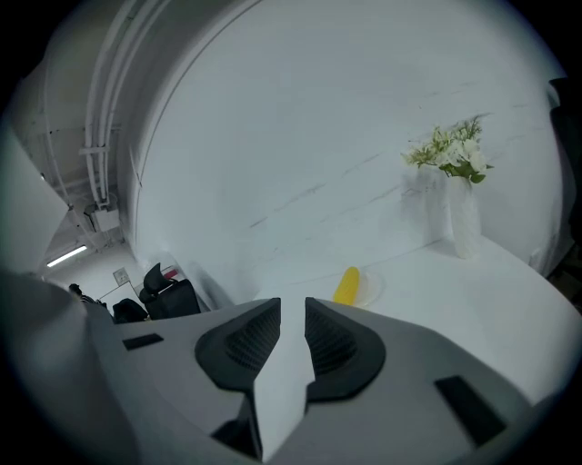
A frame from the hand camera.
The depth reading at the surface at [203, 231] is 75 cm.
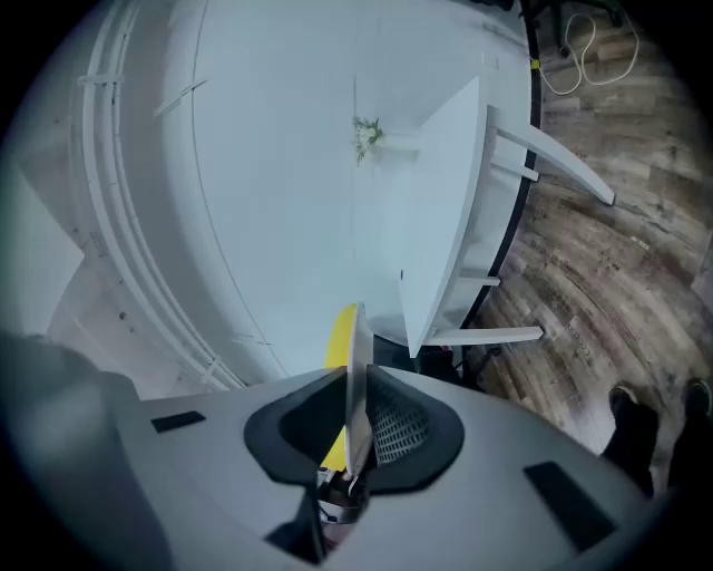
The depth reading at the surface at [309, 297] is 141 cm.
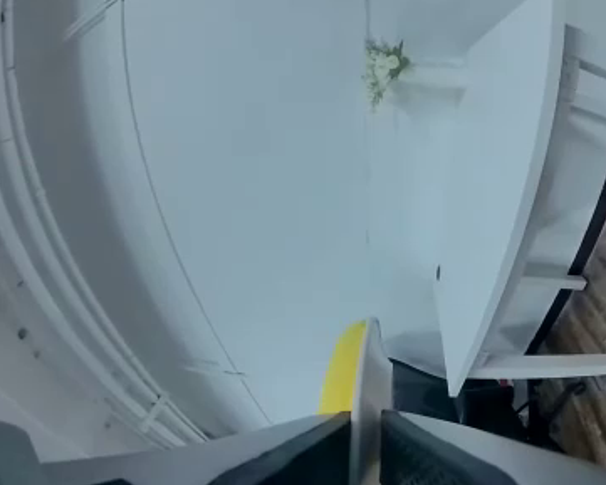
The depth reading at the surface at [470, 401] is 74 cm.
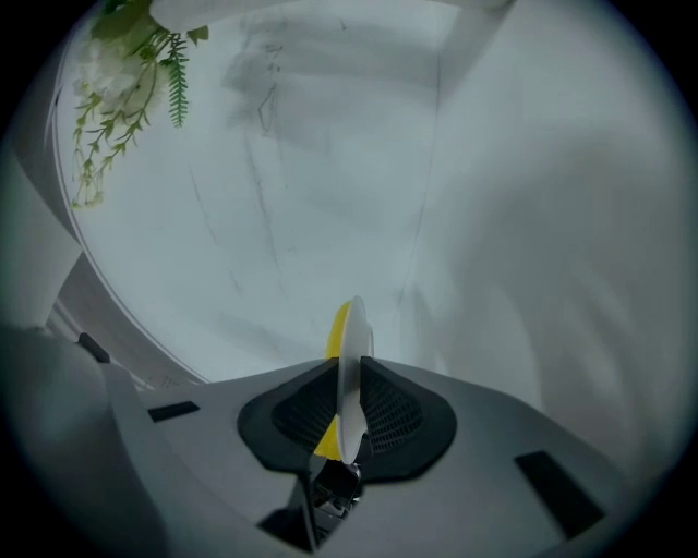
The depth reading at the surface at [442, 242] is 20 cm.
